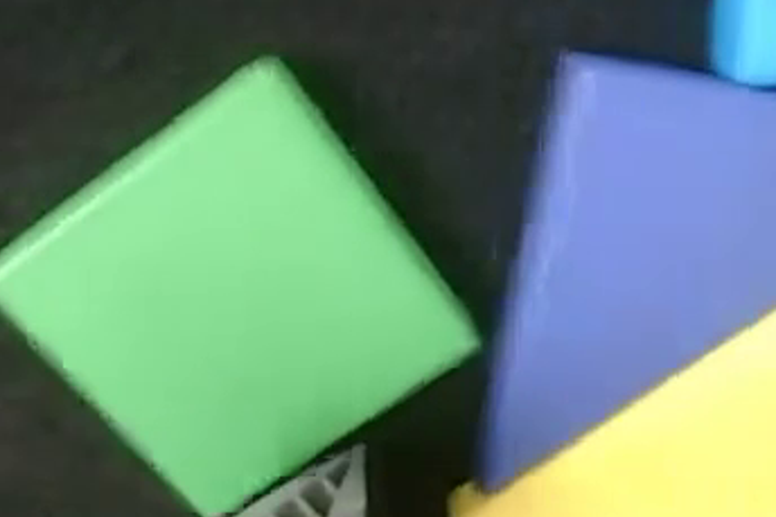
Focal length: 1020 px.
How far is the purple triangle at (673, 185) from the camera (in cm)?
10.8
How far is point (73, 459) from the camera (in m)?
0.116
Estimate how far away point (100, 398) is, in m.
0.104
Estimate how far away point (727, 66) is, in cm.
10.1
